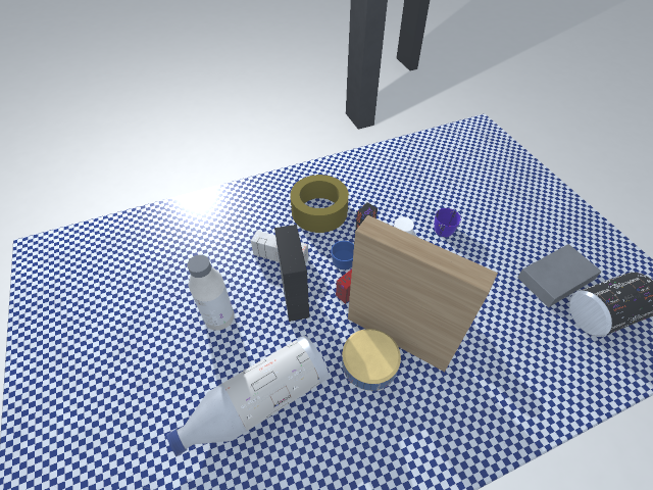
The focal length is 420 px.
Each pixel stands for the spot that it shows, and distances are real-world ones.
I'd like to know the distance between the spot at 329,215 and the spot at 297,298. 19.8 cm
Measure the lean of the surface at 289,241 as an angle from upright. 90 deg
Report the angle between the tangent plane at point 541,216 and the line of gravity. 90 deg
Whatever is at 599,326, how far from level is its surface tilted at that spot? 90 deg
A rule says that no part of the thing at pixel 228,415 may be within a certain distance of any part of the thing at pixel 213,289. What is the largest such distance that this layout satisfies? 9.9 cm
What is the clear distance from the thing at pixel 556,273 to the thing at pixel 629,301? 1.1 cm
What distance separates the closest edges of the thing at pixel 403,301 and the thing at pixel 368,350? 0.5 cm
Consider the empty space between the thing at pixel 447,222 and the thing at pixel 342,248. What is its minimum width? 16.2 cm
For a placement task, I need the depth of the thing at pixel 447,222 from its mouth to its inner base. 3.2 cm
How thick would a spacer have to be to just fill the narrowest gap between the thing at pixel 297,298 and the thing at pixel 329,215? 10.1 cm
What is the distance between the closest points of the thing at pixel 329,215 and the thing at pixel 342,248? 5.2 cm
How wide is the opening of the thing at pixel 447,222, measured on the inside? 4.5 cm
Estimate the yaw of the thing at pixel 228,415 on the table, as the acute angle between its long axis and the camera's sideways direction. 33 deg
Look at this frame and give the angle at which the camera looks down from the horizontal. 51 deg
